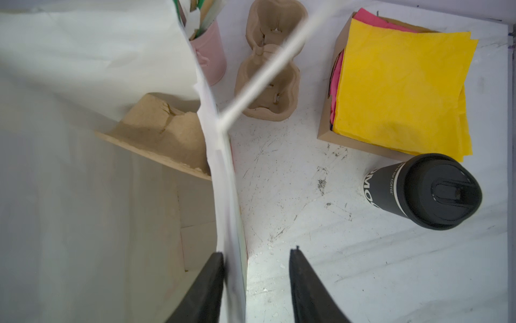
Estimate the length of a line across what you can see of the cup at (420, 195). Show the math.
Real size ≈ 8.5 cm
Edge pixels: (410, 219), (438, 154)
Apparent size = √((438 - 410)² + (219 - 154)²) = 71 px
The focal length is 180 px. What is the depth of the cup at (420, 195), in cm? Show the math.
Distance = focal length · real size / apparent size = 180 · 8.5 / 71 = 21.5 cm
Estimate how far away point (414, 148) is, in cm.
29.6
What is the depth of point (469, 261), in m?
0.324
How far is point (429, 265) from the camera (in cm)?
32.2
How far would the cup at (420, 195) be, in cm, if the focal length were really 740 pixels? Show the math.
Distance = focal length · real size / apparent size = 740 · 8.5 / 71 = 88.6 cm
